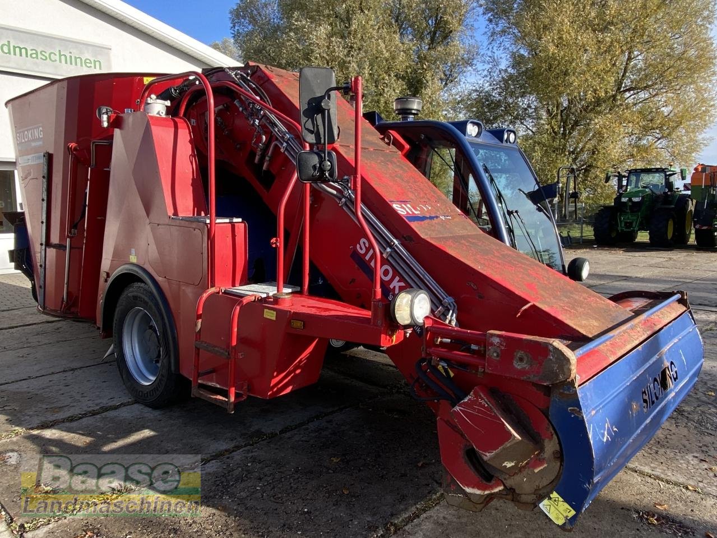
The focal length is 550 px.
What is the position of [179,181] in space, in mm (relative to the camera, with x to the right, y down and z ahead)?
(-1281, -626, 3944)

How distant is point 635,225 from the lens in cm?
1717

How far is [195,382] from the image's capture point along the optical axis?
3600mm

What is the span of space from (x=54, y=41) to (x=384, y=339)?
11872mm

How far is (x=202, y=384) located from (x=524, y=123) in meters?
19.3

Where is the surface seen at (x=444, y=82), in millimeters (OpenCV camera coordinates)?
(3353, -7229, 21389)

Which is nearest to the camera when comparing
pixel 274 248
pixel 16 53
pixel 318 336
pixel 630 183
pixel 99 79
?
pixel 318 336

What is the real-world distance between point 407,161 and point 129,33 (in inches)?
427

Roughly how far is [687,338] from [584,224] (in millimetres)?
20184

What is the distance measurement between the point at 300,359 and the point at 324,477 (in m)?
0.69

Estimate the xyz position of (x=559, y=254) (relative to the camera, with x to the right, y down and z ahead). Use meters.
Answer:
(1.85, -0.13, 5.08)

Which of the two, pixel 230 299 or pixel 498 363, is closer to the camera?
pixel 498 363

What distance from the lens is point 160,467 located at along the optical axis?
3.36 metres

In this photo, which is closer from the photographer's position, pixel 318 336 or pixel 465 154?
pixel 318 336

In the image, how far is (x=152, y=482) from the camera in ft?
10.5

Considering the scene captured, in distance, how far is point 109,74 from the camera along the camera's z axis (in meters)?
5.21

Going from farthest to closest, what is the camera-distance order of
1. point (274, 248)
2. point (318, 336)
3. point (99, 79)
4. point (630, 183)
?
point (630, 183)
point (99, 79)
point (274, 248)
point (318, 336)

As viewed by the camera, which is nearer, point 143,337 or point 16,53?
point 143,337

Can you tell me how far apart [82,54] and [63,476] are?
436 inches

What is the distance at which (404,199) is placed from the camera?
3529mm

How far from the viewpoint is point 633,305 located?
149 inches

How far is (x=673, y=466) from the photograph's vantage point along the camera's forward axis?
338cm

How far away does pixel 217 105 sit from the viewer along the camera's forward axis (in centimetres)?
434
